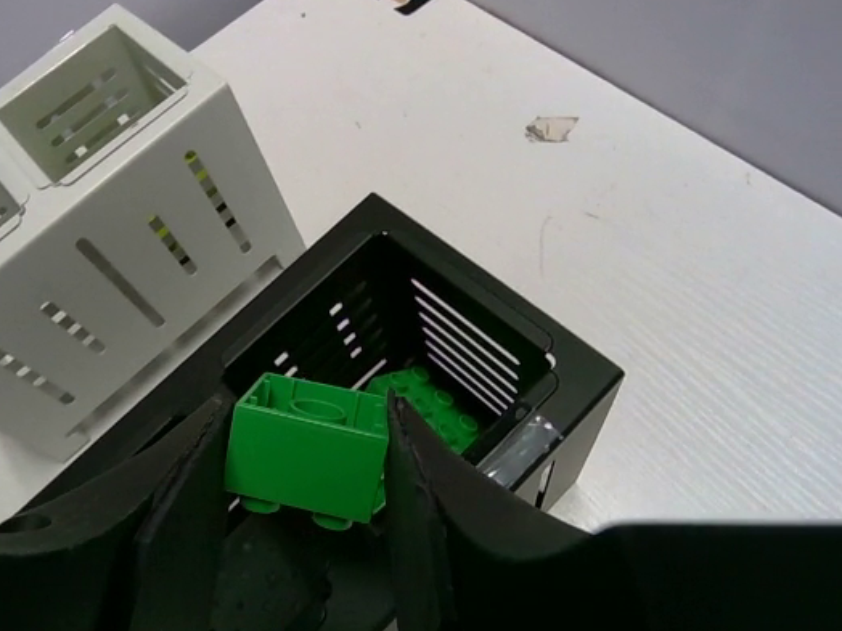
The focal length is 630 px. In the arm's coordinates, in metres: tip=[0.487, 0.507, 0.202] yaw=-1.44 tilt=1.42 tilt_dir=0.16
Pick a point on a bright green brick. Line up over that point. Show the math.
Bright green brick: pixel (301, 468)
Going straight down, the gripper lands at: (309, 411)
Error right in the picture: about 0.002 m
Error up in the picture: about -0.018 m
Picture right, in the arm's axes = (cos(yaw), sin(yaw)) = (cos(-1.44), sin(-1.44)) = (0.130, -0.991)
Picture up, in the arm's axes = (-sin(yaw), cos(yaw)) = (0.991, 0.130)
Move = error right * picture right + error up * picture up = 0.002 * (0.130, -0.991) + (-0.018) * (0.991, 0.130) = (-0.018, -0.004) m
Target = tip + move = (0.487, 0.507) + (-0.018, -0.004) = (0.469, 0.503) m
Distance to move = sqrt((-0.018)^2 + (-0.004)^2) = 0.018 m
Lined up before the move (within 0.02 m)? 0.018 < 0.02, so yes
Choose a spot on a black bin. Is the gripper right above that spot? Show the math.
Black bin: pixel (577, 389)
Going straight down, the gripper lands at: (309, 411)
Error right in the picture: about 0.068 m
Error up in the picture: about 0.019 m
Picture right, in the arm's axes = (cos(yaw), sin(yaw)) = (cos(-1.44), sin(-1.44)) = (0.130, -0.991)
Picture up, in the arm's axes = (-sin(yaw), cos(yaw)) = (0.991, 0.130)
Move = error right * picture right + error up * picture up = 0.068 * (0.130, -0.991) + 0.019 * (0.991, 0.130) = (0.028, -0.065) m
Target = tip + move = (0.487, 0.507) + (0.028, -0.065) = (0.515, 0.442) m
Distance to move = sqrt(0.028^2 + (-0.065)^2) = 0.071 m
Lined up (within 0.02 m)? 0.071 >= 0.02, so no
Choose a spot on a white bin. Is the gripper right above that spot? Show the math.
White bin: pixel (129, 254)
Going straight down, the gripper lands at: (309, 411)
Error right in the picture: about -0.112 m
Error up in the picture: about 0.125 m
Picture right, in the arm's axes = (cos(yaw), sin(yaw)) = (cos(-1.44), sin(-1.44)) = (0.130, -0.991)
Picture up, in the arm's axes = (-sin(yaw), cos(yaw)) = (0.991, 0.130)
Move = error right * picture right + error up * picture up = -0.112 * (0.130, -0.991) + 0.125 * (0.991, 0.130) = (0.109, 0.127) m
Target = tip + move = (0.487, 0.507) + (0.109, 0.127) = (0.596, 0.634) m
Distance to move = sqrt(0.109^2 + 0.127^2) = 0.167 m
Lined up (within 0.02 m)? 0.167 >= 0.02, so no
